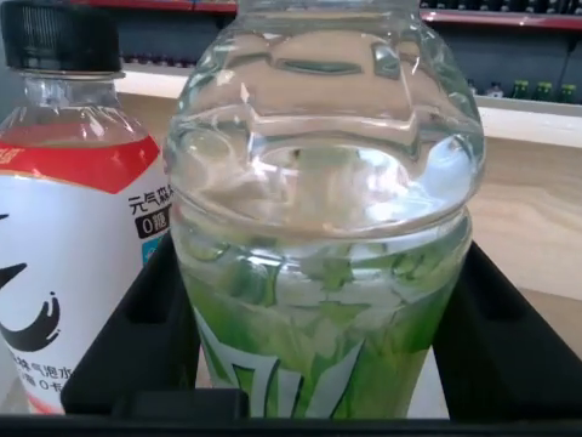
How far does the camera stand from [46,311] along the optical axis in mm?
102

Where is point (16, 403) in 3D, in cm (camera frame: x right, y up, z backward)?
(-13.5, -9.1, -19.2)

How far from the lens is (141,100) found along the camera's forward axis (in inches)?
16.18

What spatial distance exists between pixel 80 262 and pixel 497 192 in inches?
14.20

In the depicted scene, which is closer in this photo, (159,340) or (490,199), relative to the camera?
(159,340)

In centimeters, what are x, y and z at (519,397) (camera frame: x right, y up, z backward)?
(3.7, -2.9, -6.4)

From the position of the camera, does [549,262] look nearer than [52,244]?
No

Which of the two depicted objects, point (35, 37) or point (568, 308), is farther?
point (568, 308)

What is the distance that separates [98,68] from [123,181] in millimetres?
31

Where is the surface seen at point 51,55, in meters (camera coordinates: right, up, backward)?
(-0.060, 0.041, -0.097)

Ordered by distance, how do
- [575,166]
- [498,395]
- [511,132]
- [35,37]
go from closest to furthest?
[498,395]
[35,37]
[511,132]
[575,166]

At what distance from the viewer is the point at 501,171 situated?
35.8 centimetres

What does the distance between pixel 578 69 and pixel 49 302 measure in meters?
1.79

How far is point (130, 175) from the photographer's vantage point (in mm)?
105

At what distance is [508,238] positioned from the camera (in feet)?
1.23

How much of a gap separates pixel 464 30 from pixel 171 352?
1703mm

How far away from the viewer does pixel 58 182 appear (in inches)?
3.76

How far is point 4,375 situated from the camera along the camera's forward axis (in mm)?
191

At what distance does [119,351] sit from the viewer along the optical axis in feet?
0.24

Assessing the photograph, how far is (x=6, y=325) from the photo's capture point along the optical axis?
0.11 metres

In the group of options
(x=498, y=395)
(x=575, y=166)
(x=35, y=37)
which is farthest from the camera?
(x=575, y=166)

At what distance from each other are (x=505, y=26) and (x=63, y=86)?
1687mm

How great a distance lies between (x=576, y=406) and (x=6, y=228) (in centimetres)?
12.1
